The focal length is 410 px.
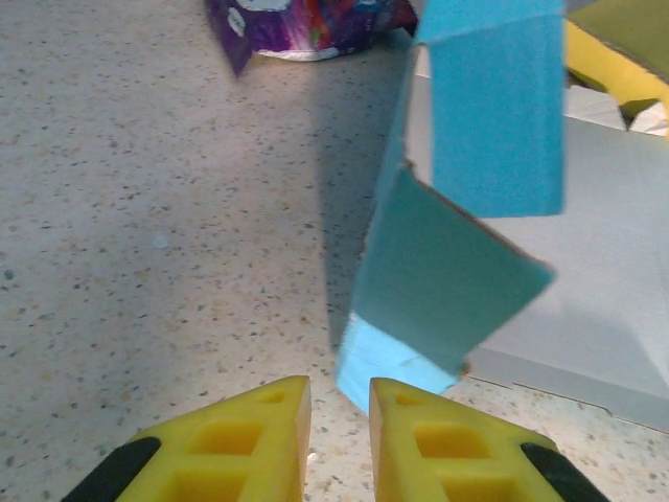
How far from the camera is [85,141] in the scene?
0.22 metres

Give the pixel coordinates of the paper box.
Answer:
(460,281)

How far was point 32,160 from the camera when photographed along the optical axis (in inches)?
8.27

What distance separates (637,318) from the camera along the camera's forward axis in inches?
8.25

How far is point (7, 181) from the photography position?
20.1 centimetres

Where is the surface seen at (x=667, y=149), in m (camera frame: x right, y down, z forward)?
(0.238, -0.072, 0.288)

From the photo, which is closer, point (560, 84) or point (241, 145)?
point (560, 84)

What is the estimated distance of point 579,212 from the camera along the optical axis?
24.3 cm

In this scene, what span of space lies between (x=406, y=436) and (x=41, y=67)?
0.30m

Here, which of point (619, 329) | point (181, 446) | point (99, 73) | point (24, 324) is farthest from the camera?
point (99, 73)

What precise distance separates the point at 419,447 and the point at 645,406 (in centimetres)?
17.5

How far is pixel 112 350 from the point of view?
0.17m

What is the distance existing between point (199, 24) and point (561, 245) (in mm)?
282

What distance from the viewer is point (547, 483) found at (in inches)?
2.10

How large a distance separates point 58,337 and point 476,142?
176 mm

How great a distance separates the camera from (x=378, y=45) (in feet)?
1.00

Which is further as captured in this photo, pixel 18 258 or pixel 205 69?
pixel 205 69

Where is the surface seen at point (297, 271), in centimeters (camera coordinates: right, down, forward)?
(-1.8, 1.0, 19.7)
